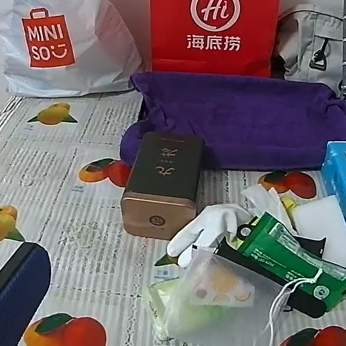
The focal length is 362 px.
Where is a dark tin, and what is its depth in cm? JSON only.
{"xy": [162, 184], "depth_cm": 38.6}
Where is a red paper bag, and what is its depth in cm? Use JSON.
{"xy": [214, 8], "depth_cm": 59.5}
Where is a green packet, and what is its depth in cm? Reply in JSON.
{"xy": [281, 255], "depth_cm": 33.2}
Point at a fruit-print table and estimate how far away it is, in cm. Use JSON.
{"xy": [91, 264], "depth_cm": 36.5}
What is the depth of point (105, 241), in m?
0.396
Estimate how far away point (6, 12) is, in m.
0.516
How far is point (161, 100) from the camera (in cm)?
61.8
